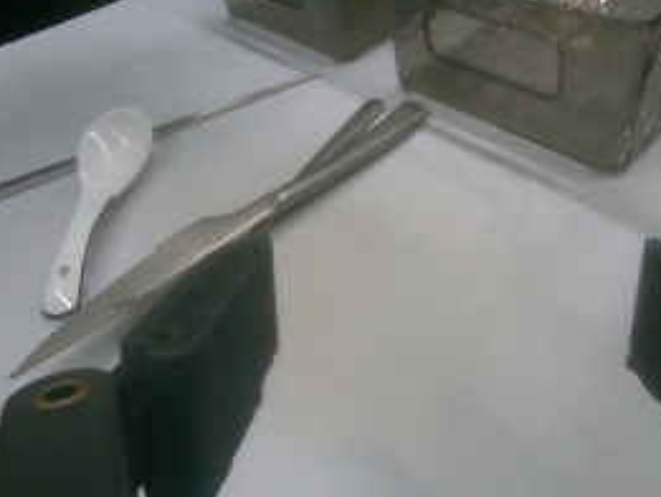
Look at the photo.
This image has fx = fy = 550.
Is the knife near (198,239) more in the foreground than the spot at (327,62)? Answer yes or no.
Yes
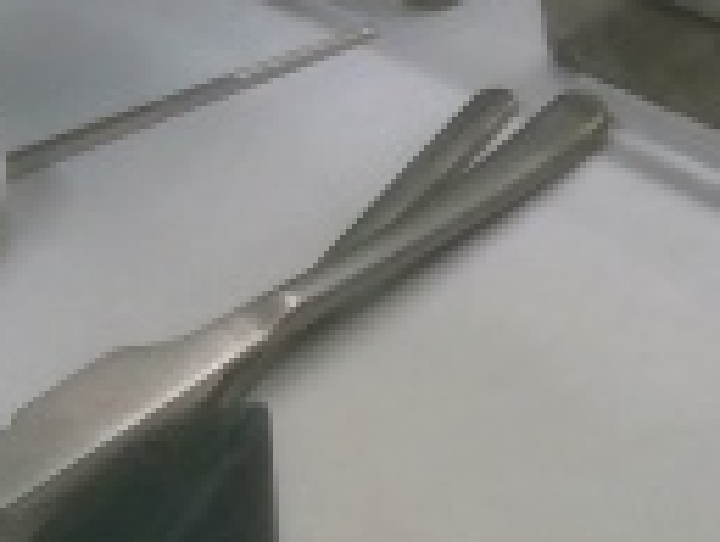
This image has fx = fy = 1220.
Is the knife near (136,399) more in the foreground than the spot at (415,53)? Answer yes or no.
Yes
